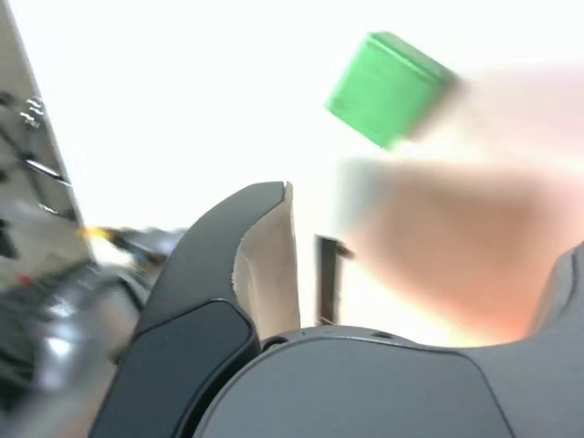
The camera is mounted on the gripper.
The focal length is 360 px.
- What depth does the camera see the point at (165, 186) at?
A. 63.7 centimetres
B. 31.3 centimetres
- B. 31.3 centimetres
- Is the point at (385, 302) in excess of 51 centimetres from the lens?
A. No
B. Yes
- A. No
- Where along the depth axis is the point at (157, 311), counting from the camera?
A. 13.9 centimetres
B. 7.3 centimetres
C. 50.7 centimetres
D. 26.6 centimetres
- B. 7.3 centimetres
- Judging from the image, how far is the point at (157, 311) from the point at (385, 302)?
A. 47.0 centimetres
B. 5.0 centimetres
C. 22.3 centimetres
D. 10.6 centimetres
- C. 22.3 centimetres
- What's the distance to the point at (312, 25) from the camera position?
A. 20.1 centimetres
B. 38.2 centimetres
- A. 20.1 centimetres
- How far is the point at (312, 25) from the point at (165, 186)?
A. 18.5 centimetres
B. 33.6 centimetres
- A. 18.5 centimetres
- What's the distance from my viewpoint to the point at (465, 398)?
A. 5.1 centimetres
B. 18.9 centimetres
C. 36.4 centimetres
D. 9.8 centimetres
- A. 5.1 centimetres
